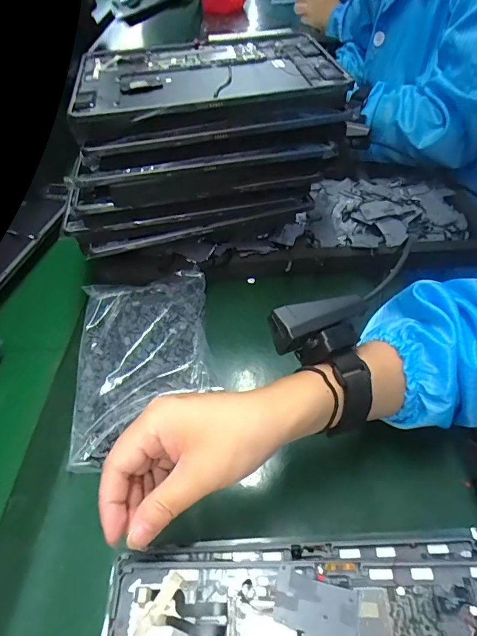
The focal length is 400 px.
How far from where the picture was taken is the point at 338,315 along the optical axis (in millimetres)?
287

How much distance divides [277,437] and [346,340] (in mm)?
85

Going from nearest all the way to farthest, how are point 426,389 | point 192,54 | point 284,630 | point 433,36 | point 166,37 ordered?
1. point 284,630
2. point 426,389
3. point 192,54
4. point 433,36
5. point 166,37

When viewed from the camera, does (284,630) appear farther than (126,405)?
No

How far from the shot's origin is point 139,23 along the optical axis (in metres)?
1.242

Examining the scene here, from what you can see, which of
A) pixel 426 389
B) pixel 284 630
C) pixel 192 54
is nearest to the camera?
pixel 284 630

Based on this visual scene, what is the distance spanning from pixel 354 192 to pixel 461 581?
17.88 inches

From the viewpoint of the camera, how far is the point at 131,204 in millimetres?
398

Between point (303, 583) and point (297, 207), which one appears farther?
point (297, 207)

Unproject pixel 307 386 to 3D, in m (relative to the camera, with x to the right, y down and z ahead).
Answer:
(0.045, 0.045, 0.265)

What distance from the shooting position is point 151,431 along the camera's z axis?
236 millimetres

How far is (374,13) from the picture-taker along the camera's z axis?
28.03 inches

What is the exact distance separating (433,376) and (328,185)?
379 millimetres

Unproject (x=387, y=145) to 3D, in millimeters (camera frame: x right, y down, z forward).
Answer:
(209, -242, 567)

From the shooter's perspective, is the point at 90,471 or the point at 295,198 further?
the point at 295,198

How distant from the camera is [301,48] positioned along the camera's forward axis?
1.425 ft

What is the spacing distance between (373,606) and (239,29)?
1.500 meters

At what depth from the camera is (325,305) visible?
0.295m

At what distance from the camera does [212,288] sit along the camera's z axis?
0.511m

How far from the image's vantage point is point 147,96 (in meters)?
0.378

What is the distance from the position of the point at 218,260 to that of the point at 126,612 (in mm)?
355

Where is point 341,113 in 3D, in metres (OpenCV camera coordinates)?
(0.094, -0.187, 0.370)

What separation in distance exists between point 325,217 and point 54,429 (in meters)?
0.392
